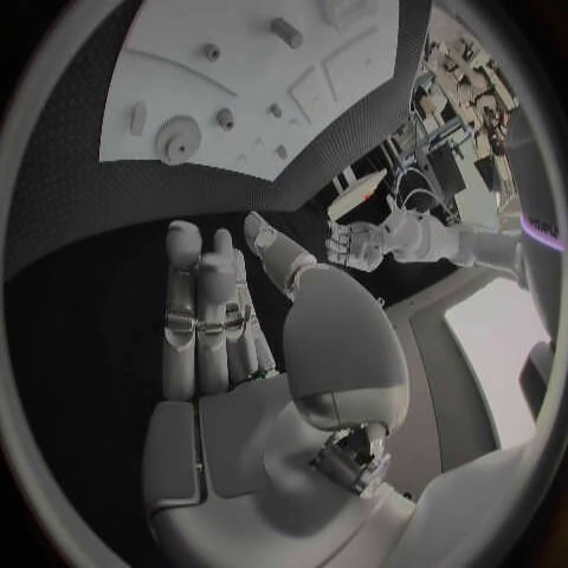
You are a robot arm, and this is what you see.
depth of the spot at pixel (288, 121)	0.23 m
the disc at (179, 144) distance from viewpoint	0.14 m
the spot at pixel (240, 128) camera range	0.20 m
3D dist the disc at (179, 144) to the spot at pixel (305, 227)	1.62 m
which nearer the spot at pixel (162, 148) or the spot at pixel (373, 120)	The spot at pixel (162, 148)
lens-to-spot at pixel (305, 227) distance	1.67 m
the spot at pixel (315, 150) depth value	0.38 m
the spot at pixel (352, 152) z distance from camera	0.49 m
